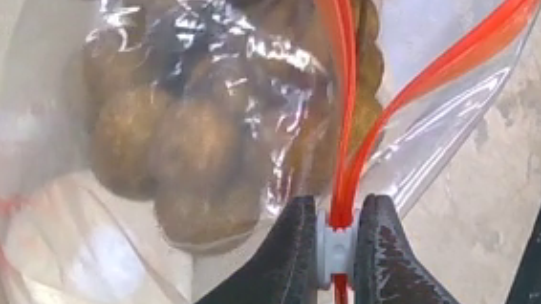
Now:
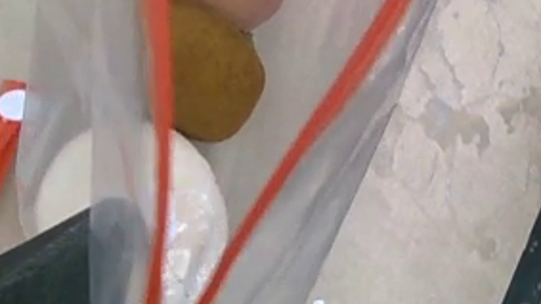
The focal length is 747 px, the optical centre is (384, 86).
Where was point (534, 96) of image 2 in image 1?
[531, 88]
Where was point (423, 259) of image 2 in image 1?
[426, 253]
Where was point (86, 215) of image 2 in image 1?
on the gripper
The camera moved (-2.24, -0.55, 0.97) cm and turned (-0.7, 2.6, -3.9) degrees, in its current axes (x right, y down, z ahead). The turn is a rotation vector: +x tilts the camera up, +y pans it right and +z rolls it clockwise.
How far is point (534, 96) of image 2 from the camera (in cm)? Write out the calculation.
Match in image 1: (531, 88)
Lens distortion: small
Without the rotation = (531, 88) rotated by (0.7, -2.6, 3.9) degrees = (496, 88)
Shift in x = 496 − 534 = -38 px
Pixels from centre = 496 − 384 = 112 px
Depth = (focal length × move right − pixels from centre × move ahead) ÷ shift = (747 × (-2.24) − 112 × 0.97) ÷ (-38) = (-1673.28 − 108.64) ÷ (-38) = -1781.92 ÷ (-38) = 46.9 cm
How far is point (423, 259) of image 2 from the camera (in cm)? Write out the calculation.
Match in image 1: (426, 253)
Lens distortion: small
Without the rotation = (426, 253) rotated by (0.7, -2.6, 3.9) degrees = (381, 245)
Shift in x = 381 − 423 = -42 px
Pixels from centre = 381 − 384 = -3 px
Depth = (focal length × move right − pixels from centre × move ahead) ÷ shift = (747 × (-2.24) − (-3) × 0.97) ÷ (-42) = (-1673.28 − (-2.91)) ÷ (-42) = -1670.37 ÷ (-42) = 39.8 cm
